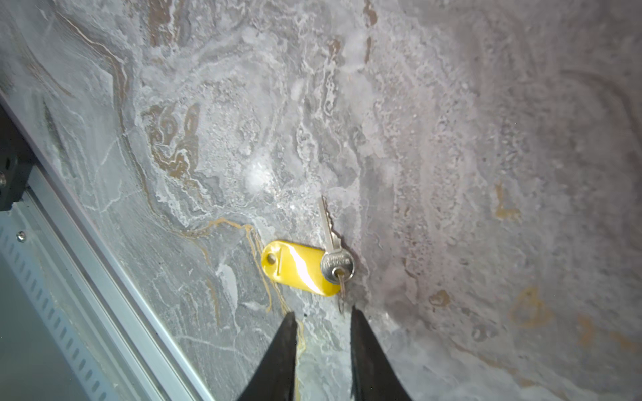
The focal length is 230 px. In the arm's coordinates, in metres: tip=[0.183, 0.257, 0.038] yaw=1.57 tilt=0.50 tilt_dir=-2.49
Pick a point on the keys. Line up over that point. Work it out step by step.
Keys: pixel (335, 258)
Spot straight below the gripper: (335, 295)
Gap right in the picture ≈ 0.000 m
Gap up in the picture ≈ 0.018 m
Picture right, in the arm's axes = (cos(yaw), sin(yaw)) = (cos(1.57), sin(1.57)) = (0.001, 1.000)
Picture up, in the arm's axes = (-sin(yaw), cos(yaw)) = (-1.000, 0.001)
Move = gap right · picture right + gap up · picture up = 0.000 · (0.001, 1.000) + 0.018 · (-1.000, 0.001) = (-0.018, 0.000) m
Target = tip + move = (0.183, 0.257) + (-0.018, 0.000) = (0.165, 0.257) m
Distance to move = √((-0.018)² + 0.000²) = 0.018 m
Lined up already (within 0.02 m)? 0.018 < 0.02, so yes
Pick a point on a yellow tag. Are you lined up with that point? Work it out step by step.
Yellow tag: pixel (298, 267)
Spot straight below the gripper: (335, 295)
Gap right in the picture ≈ -0.020 m
Gap up in the picture ≈ 0.011 m
Picture right, in the arm's axes = (cos(yaw), sin(yaw)) = (cos(1.57), sin(1.57)) = (0.001, 1.000)
Picture up, in the arm's axes = (-sin(yaw), cos(yaw)) = (-1.000, 0.001)
Move = gap right · picture right + gap up · picture up = -0.020 · (0.001, 1.000) + 0.011 · (-1.000, 0.001) = (-0.011, -0.020) m
Target = tip + move = (0.183, 0.257) + (-0.011, -0.020) = (0.172, 0.237) m
Distance to move = √((-0.011)² + (-0.020)²) = 0.023 m
Lined up (within 0.02 m)? 0.023 ≥ 0.02, so no
